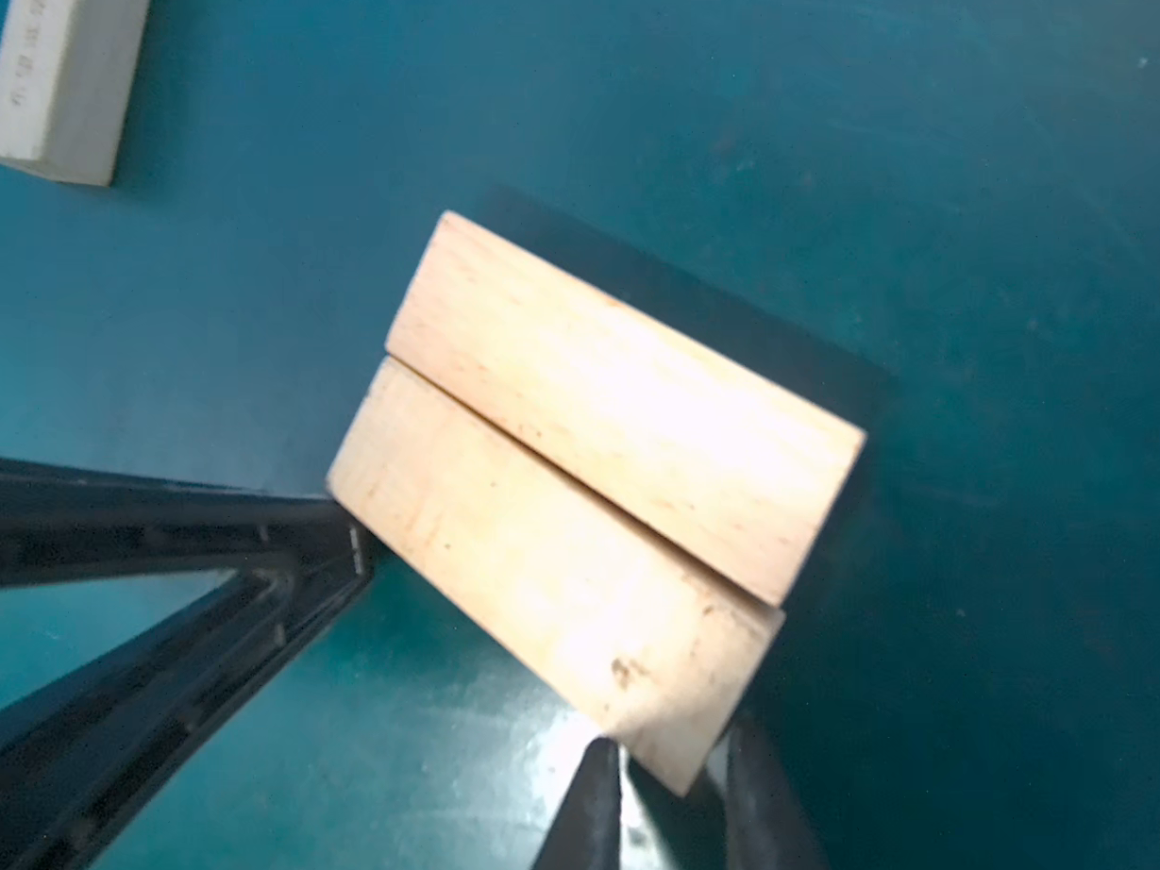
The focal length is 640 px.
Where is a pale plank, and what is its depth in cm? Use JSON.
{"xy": [600, 605], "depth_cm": 9.0}
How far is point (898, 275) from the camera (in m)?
0.098
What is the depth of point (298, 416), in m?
0.132
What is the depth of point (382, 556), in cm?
12.2
